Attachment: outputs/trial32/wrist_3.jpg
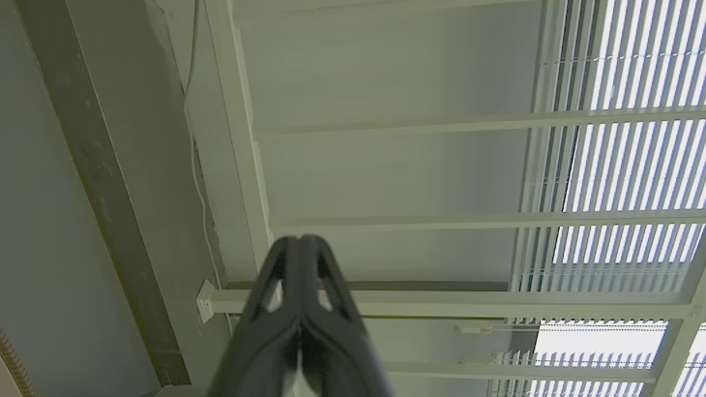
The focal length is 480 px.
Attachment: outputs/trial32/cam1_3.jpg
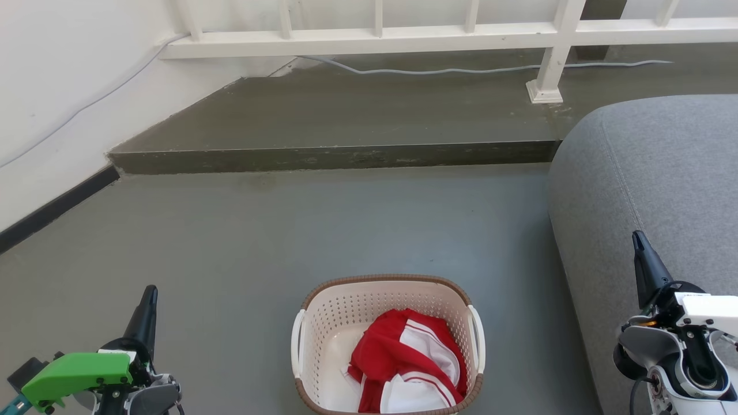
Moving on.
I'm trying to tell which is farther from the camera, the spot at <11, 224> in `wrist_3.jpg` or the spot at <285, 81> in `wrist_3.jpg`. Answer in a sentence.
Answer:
Of the spot at <11, 224> in `wrist_3.jpg` and the spot at <285, 81> in `wrist_3.jpg`, the more distant from the viewpoint is the spot at <285, 81> in `wrist_3.jpg`.
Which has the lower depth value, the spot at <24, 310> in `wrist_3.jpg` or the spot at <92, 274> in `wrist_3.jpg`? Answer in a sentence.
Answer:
Between the spot at <24, 310> in `wrist_3.jpg` and the spot at <92, 274> in `wrist_3.jpg`, the one more in the foreground is the spot at <24, 310> in `wrist_3.jpg`.
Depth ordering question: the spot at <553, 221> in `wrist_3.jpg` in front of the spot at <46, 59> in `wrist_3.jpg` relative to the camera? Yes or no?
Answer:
No
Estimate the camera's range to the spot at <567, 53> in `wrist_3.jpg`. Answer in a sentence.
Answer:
The camera is separated from the spot at <567, 53> in `wrist_3.jpg` by 87.4 cm.
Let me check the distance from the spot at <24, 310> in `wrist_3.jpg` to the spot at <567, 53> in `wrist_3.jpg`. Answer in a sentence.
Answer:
As the crow flies, the spot at <24, 310> in `wrist_3.jpg` to the spot at <567, 53> in `wrist_3.jpg` is 94.4 cm.
